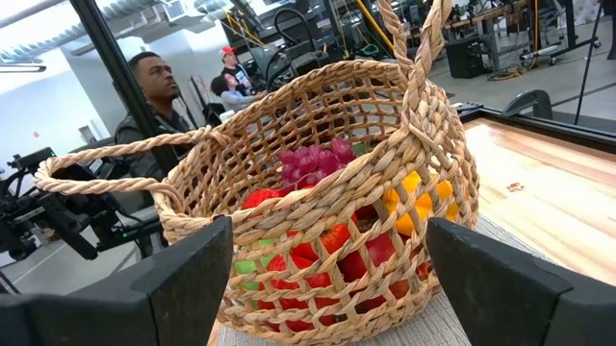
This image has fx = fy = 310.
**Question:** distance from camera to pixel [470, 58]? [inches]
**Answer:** Roughly 181.5in from the viewpoint.

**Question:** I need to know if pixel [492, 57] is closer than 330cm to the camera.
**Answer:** No

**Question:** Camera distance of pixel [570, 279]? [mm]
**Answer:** Looks like 63mm.

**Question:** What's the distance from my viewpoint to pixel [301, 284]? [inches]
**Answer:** It's about 7.1in away.

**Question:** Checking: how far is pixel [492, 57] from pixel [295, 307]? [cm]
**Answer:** Best guess: 536.3cm.

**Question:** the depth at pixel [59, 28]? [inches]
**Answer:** It's roughly 174.1in from the lens.

